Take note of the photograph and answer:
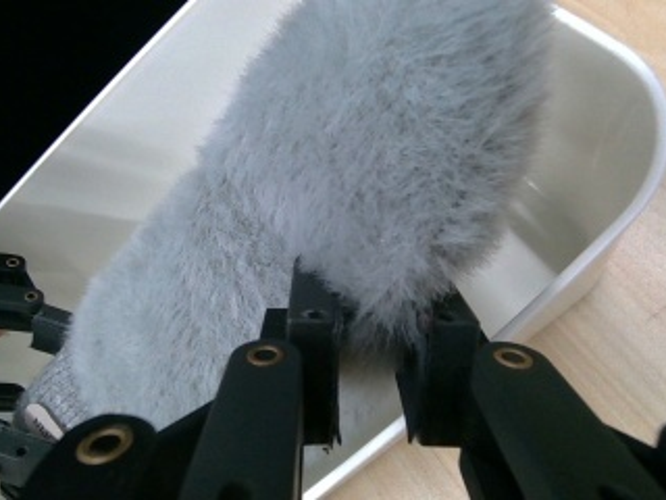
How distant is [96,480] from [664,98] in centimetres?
13.2

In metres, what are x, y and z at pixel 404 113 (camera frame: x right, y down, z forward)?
(0.013, -0.025, 0.083)

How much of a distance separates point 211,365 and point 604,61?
0.127m

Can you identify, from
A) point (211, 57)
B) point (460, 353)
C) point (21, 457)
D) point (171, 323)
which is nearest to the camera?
point (460, 353)

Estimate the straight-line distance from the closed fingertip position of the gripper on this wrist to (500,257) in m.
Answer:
0.119

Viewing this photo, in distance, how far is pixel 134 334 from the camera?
0.143m

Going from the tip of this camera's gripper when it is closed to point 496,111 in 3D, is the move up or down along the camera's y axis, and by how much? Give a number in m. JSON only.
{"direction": "up", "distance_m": 0.029}

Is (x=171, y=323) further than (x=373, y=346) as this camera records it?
Yes

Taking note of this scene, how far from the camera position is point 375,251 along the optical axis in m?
0.084

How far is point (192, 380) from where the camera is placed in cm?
11.4

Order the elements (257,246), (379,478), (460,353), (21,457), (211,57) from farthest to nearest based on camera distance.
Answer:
(211,57) > (379,478) > (21,457) > (257,246) > (460,353)

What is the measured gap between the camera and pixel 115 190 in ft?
0.810

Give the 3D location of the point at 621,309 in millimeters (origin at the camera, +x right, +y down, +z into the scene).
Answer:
(113, 23, 181)

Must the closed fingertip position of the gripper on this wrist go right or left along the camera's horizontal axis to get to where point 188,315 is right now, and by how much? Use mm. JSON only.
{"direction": "left", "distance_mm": 44}

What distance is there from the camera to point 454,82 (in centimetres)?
7.8

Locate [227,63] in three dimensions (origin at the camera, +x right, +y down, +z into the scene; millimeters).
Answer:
(-54, -96, 231)

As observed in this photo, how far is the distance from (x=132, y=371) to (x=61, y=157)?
140 millimetres

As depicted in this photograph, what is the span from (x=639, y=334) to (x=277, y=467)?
0.177 metres

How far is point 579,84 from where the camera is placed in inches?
5.28

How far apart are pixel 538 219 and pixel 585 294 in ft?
0.127

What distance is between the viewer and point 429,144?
0.080 m

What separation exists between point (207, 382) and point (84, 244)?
0.620 feet

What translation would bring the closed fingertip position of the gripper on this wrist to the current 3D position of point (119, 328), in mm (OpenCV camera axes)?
(-77, 20, 38)

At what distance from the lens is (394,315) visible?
8.2cm

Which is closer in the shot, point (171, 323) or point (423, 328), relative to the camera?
point (423, 328)

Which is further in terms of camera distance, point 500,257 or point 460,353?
point 500,257

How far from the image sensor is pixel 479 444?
64 millimetres
